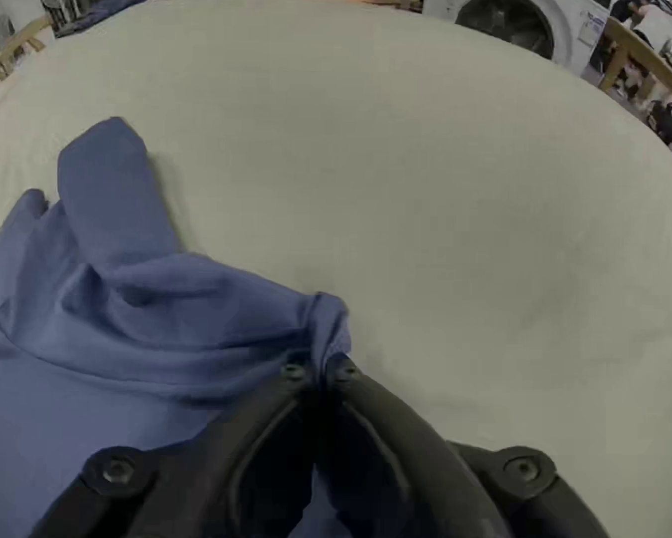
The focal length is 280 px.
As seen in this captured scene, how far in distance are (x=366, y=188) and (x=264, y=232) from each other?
0.064m

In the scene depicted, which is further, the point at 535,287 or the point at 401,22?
the point at 401,22

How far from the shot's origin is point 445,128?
19.5 cm

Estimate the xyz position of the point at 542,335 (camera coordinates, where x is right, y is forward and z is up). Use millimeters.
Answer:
(113, 129, -40)

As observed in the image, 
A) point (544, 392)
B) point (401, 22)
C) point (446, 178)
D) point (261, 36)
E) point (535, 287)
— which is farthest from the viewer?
point (401, 22)

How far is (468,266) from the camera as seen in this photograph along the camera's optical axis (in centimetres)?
14.3

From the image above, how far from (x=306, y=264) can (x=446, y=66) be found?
0.966 feet

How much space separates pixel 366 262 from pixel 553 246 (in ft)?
0.430

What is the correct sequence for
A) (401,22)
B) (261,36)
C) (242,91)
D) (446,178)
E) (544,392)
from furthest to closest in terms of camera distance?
(401,22), (261,36), (242,91), (446,178), (544,392)

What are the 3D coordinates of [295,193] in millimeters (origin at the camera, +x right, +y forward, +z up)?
(-23, 156, 43)

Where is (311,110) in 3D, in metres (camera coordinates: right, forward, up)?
(-0.018, 0.192, 0.120)

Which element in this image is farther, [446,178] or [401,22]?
[401,22]

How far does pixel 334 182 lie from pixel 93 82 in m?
0.368

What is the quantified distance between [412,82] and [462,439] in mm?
280

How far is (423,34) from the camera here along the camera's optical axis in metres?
0.306

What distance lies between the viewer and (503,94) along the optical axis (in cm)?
23.8

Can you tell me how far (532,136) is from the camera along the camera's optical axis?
206 mm

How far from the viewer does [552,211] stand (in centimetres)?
16.7

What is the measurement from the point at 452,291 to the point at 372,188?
7.4 cm

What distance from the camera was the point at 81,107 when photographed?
7.58 inches

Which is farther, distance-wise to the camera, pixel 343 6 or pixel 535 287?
pixel 343 6

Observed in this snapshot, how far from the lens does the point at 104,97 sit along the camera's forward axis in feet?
0.656

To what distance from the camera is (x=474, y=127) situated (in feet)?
0.656
